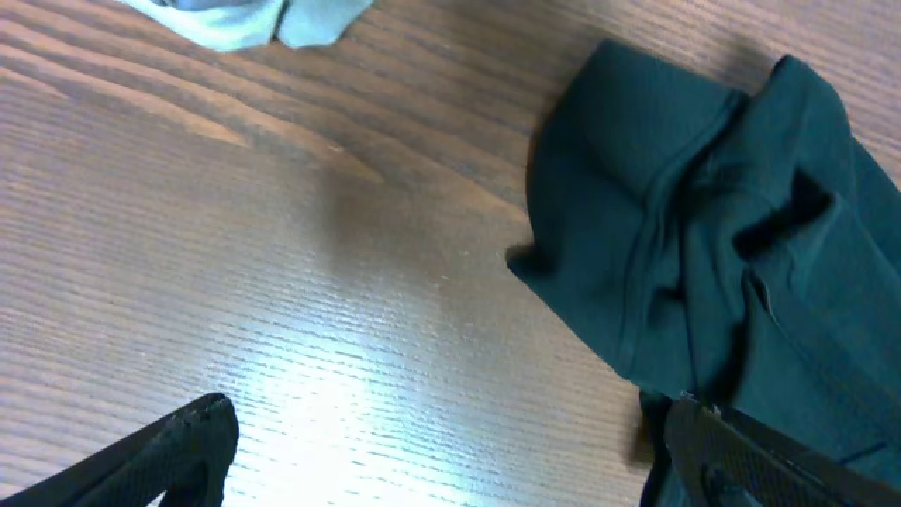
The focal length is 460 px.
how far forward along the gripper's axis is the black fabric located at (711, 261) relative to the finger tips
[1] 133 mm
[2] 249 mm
1
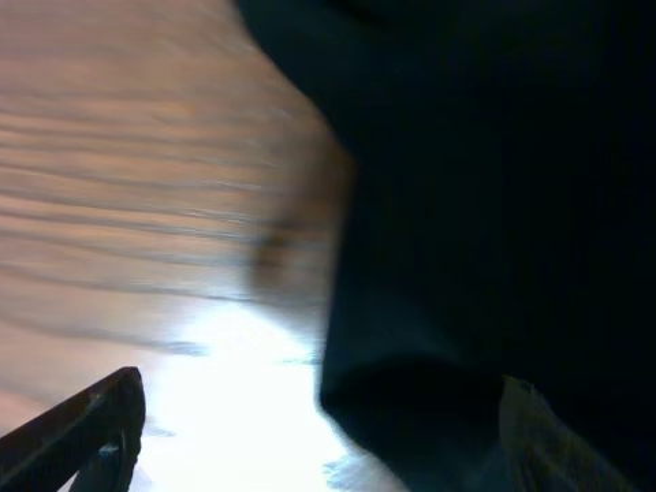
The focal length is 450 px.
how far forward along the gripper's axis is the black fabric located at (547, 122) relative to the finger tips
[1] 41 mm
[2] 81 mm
1
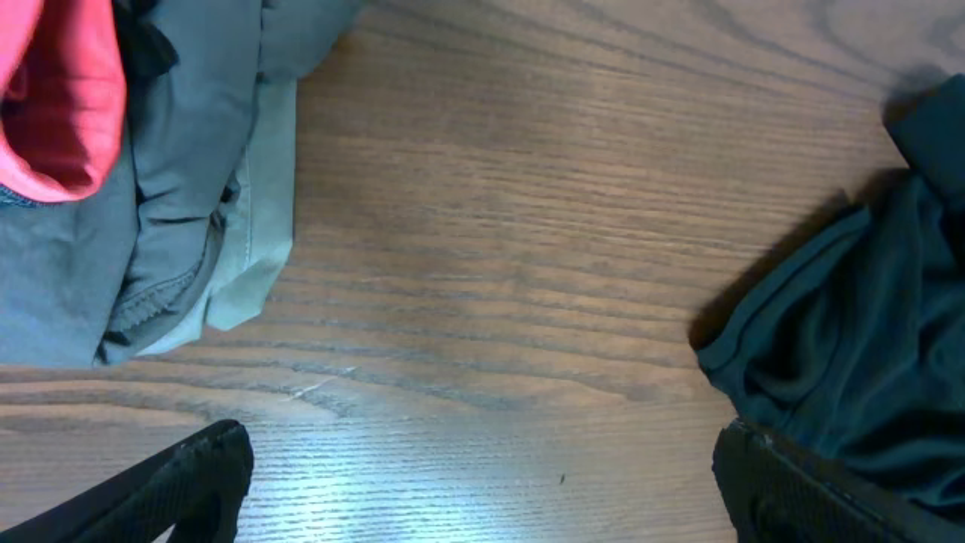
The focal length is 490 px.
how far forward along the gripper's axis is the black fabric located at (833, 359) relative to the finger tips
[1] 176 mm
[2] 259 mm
1
